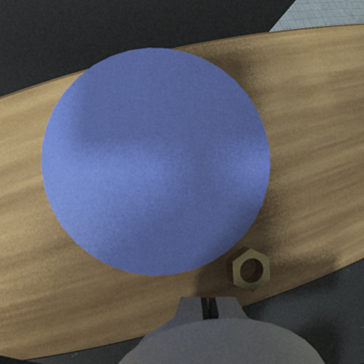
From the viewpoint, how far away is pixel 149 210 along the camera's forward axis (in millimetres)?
85

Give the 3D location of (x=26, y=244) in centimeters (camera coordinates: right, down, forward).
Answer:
(-6.3, 2.5, 12.5)

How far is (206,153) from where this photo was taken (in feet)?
0.291

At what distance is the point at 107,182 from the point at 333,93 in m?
0.127

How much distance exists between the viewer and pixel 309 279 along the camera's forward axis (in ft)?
0.470

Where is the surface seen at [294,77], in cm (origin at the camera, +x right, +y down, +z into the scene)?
(5.4, -5.0, 15.0)

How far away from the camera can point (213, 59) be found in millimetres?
144

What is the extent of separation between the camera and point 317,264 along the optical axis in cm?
14.5

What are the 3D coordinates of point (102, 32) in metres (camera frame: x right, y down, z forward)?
(-0.179, -0.338, 0.688)

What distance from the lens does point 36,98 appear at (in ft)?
0.425

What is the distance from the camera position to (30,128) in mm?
128

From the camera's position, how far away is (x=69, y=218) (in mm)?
82

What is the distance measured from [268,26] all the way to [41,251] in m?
0.981

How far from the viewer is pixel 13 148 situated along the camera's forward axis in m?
0.126
